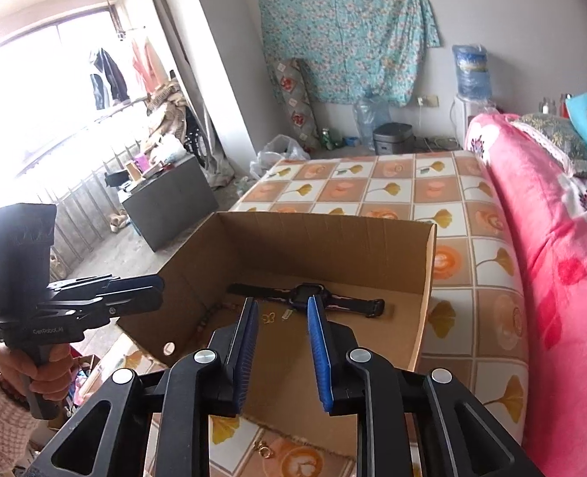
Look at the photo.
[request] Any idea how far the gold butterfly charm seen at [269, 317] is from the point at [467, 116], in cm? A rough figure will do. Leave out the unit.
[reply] 182
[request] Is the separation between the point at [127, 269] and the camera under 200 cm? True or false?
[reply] True.
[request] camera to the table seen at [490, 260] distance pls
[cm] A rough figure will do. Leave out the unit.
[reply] 30
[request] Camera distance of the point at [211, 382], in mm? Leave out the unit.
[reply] 69
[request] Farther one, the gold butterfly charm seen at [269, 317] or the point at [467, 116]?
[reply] point at [467, 116]
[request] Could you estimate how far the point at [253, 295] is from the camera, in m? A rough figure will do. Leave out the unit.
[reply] 0.38
